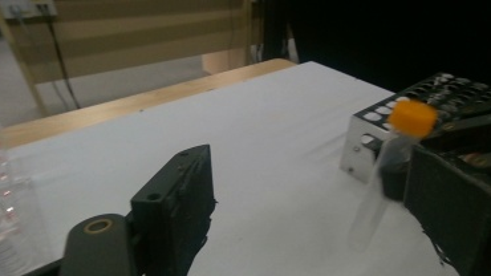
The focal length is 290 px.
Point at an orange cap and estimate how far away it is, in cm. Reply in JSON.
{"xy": [412, 118], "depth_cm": 14.0}
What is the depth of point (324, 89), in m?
0.544
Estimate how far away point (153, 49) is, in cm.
148.3
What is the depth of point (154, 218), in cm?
7.0
